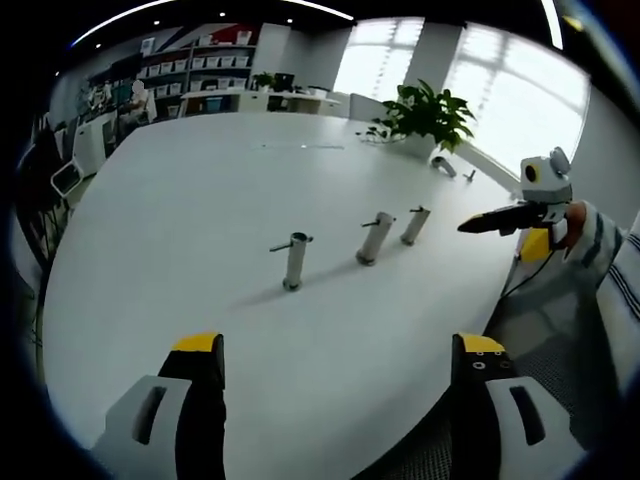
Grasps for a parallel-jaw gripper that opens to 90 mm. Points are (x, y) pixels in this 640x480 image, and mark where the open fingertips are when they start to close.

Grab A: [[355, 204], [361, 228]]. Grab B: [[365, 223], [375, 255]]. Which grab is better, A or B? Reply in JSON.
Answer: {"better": "B", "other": "finger_hits_object"}

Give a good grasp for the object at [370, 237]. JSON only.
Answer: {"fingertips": [[350, 234], [389, 238]]}

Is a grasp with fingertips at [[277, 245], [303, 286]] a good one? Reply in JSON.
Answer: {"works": true}

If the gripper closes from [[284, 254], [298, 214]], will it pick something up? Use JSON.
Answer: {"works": false, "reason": "finger_hits_object"}

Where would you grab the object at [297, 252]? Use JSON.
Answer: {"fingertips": [[281, 241], [297, 290]]}

